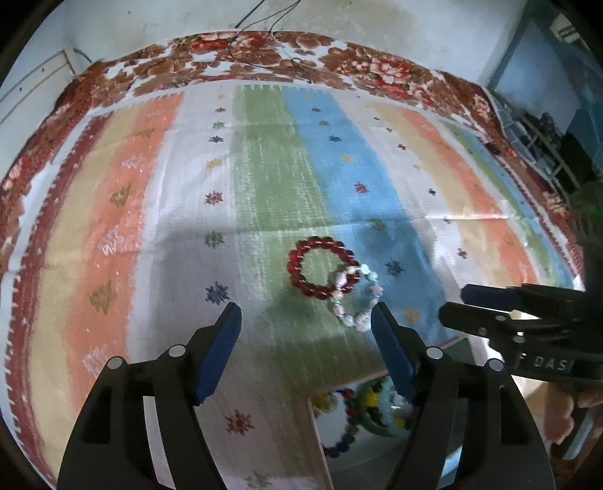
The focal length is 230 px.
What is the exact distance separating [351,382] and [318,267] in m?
0.118

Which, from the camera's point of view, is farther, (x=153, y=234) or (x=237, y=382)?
(x=153, y=234)

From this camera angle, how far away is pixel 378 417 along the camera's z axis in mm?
162

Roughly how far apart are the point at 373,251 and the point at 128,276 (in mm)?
269

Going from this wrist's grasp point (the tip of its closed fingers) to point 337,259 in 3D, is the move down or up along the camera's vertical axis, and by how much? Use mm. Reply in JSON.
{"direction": "up", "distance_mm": 25}

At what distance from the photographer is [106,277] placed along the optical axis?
17.7 centimetres

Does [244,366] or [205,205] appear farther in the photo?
[205,205]

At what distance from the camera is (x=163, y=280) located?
0.633ft

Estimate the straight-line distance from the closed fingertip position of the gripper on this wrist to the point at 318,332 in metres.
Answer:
0.085

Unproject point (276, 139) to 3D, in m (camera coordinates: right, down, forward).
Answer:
(-0.044, -0.170, 0.329)

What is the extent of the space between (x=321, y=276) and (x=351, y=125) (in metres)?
0.322

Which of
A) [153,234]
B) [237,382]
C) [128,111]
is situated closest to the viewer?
[237,382]

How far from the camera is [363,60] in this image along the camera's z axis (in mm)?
609

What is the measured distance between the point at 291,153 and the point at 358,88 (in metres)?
0.434

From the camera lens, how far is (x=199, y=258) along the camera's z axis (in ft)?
0.701

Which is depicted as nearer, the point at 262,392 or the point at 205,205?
the point at 262,392

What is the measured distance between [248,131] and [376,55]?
70.6 cm

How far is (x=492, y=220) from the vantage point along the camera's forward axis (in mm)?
357

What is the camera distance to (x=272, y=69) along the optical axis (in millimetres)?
518

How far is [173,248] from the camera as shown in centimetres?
21.2

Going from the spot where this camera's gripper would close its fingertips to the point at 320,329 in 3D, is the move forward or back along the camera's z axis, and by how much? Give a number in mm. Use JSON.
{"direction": "forward", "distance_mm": 75}

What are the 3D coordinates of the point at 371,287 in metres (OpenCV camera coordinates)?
(0.070, 0.040, 0.235)

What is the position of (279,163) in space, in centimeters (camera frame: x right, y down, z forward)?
(-3.5, -11.7, 30.1)

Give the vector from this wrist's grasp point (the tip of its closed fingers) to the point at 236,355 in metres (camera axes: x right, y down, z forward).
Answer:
(-0.058, 0.055, 0.046)

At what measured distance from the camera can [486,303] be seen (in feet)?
0.487

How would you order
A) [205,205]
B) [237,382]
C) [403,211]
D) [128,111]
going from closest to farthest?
[237,382] < [205,205] < [403,211] < [128,111]

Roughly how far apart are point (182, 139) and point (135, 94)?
33.8 cm
